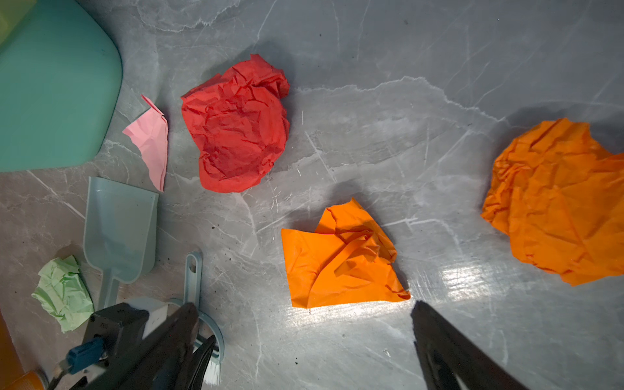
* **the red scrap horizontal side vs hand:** left
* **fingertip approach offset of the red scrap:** 14.5 cm
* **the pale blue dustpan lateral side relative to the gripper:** left
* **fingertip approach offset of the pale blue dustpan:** 19.8 cm
